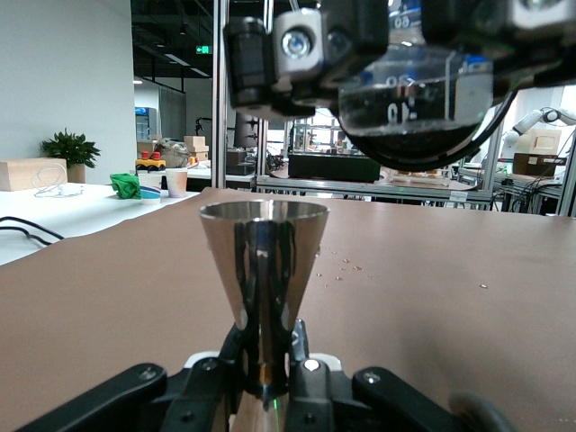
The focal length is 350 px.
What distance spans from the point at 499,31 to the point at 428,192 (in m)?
1.77

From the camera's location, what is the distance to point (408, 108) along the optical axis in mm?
148

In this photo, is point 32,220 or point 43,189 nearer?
point 32,220

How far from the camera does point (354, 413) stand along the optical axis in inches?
4.22

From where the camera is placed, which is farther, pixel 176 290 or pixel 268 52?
pixel 176 290

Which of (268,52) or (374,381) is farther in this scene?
(268,52)

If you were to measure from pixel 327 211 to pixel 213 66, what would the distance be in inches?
46.88

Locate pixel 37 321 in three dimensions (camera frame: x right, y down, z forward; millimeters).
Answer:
(-255, 102, 347)

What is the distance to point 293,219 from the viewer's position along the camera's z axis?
0.10 m

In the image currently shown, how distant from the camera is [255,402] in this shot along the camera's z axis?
4.65 inches

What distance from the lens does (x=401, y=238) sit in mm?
751

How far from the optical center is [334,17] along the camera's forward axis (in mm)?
131

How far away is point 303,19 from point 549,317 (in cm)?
46.3

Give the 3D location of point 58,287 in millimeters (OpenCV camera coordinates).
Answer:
(-286, 83, 425)

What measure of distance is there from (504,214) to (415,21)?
1.15m

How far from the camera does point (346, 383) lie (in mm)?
116

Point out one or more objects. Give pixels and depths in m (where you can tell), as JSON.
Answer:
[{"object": "jigger", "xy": [263, 270], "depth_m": 0.099}, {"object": "glass cup", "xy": [417, 102]}]

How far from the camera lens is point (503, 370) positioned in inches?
12.24
